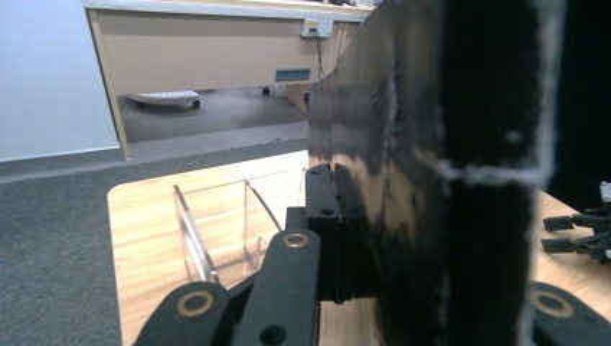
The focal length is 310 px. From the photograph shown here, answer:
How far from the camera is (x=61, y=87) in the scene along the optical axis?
1.238m

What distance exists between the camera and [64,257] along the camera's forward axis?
1.052 metres

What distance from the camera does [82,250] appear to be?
108.1 cm

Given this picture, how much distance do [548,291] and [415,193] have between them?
3.7 cm

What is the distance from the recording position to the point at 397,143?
0.056 metres

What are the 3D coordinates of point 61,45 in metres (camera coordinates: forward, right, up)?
(1.165, -0.917, 0.479)

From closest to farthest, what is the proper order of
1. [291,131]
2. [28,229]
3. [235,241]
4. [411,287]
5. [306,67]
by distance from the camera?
[411,287] < [235,241] < [28,229] < [306,67] < [291,131]

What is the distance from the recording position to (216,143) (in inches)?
68.03

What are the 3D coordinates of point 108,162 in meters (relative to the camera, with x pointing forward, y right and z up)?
(1.480, -0.935, 0.049)

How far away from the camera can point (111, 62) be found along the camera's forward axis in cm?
128.2

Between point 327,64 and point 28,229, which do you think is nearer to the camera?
point 28,229

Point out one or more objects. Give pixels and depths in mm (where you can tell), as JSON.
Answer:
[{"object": "wooden table", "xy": [137, 216], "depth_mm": 459}, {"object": "magazine", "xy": [447, 173], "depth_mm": 41}, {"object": "clear acrylic rack", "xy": [215, 231]}]

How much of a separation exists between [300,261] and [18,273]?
1.327 metres

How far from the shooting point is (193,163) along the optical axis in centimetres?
155.5

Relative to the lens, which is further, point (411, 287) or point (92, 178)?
point (92, 178)

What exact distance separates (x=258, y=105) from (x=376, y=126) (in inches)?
86.71

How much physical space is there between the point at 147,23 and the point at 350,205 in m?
1.478

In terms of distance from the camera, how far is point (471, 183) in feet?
0.133
